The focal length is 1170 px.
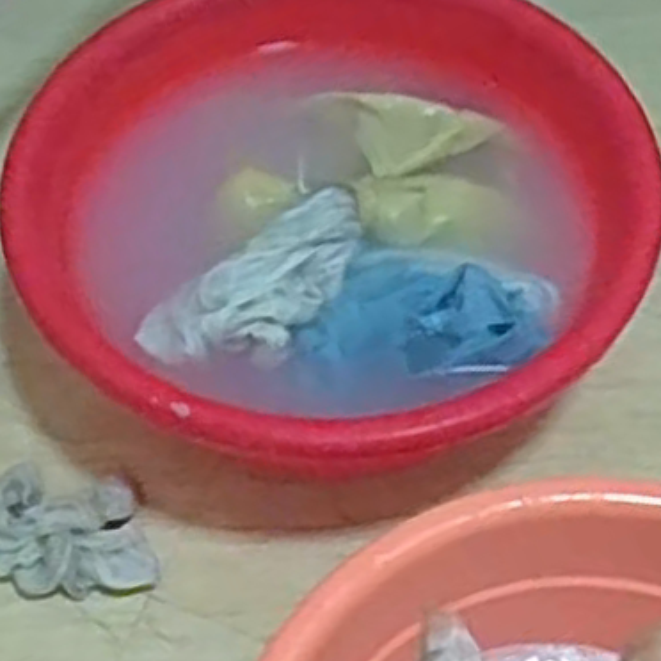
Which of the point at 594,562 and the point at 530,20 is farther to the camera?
the point at 530,20

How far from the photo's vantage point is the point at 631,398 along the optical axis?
0.729m

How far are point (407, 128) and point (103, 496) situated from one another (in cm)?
29.3

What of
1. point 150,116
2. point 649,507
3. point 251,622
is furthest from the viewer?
point 150,116

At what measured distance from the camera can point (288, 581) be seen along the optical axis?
2.135 ft

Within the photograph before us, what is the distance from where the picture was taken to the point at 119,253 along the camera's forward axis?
0.702 metres

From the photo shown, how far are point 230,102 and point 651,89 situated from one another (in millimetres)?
343

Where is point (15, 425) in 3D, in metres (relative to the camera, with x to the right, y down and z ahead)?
(-0.195, 0.059, 0.715)

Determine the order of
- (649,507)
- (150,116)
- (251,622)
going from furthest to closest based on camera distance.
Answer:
(150,116)
(251,622)
(649,507)

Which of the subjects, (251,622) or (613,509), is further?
(251,622)

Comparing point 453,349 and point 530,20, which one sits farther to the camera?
point 530,20

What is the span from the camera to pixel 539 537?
0.548 meters

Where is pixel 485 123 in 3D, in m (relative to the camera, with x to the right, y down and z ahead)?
(0.097, -0.129, 0.741)

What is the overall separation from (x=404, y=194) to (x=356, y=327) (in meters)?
0.097

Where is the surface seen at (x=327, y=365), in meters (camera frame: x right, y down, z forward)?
(-0.002, 0.019, 0.653)

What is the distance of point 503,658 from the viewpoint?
0.606m

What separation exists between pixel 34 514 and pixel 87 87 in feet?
0.830

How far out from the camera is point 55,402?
73.5 cm

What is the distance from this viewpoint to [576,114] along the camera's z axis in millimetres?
714

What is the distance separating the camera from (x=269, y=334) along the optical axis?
65.2 cm

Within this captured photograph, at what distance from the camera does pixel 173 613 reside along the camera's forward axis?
644mm

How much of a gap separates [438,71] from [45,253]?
27.7cm

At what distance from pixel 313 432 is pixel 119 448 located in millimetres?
191
